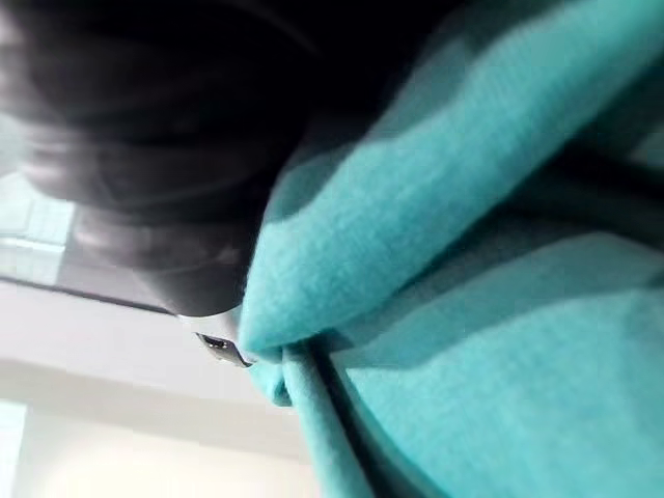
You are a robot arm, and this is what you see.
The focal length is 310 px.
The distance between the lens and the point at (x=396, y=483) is 7.0 centimetres.
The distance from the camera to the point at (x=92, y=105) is 7.9 centimetres.
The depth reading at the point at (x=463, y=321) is 6.6 centimetres.
